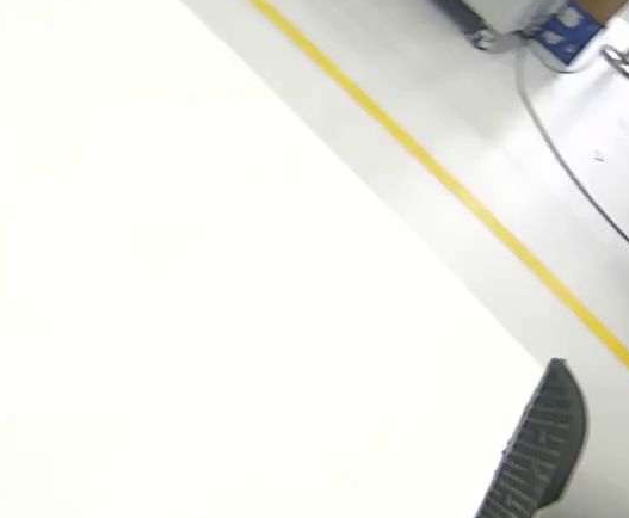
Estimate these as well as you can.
> Which lies at the greater depth: point (54, 485) or point (302, 39)?
1. point (54, 485)
2. point (302, 39)
2
> Depth reading at point (473, 177)?
1. 2.21 m
2. 1.14 m
1
> Would you say point (433, 380) is behind point (254, 57), depth-wise, from the camera's view?
1. Yes
2. No
2
> depth of point (468, 445)
1. 0.36 m
2. 0.78 m
1
> Point (571, 112) — depth?
1. 3.07 m
2. 8.41 m
3. 5.08 m
4. 1.86 m
1
> Please compute the straight-line distance between point (571, 112) and point (54, 485).
1. 3.25 m
2. 1.71 m
1
